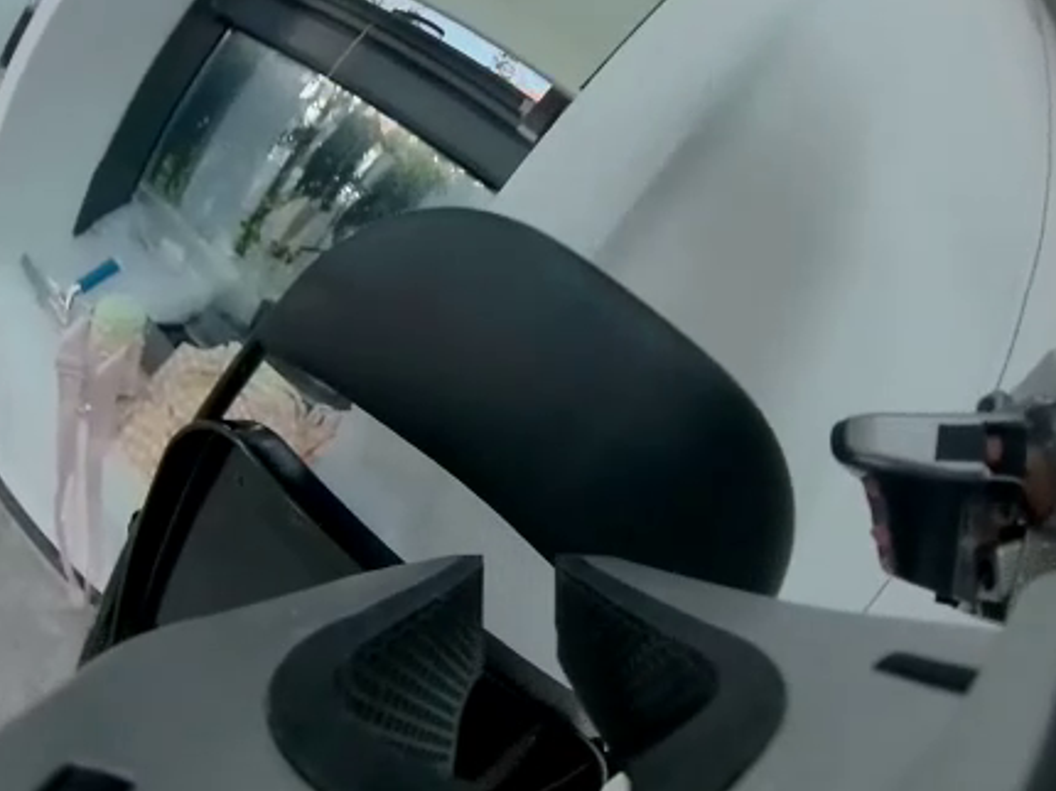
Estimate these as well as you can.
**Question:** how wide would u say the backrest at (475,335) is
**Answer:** That'd be about 17.6 centimetres.

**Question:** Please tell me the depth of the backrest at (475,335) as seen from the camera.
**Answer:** 25.3 centimetres.

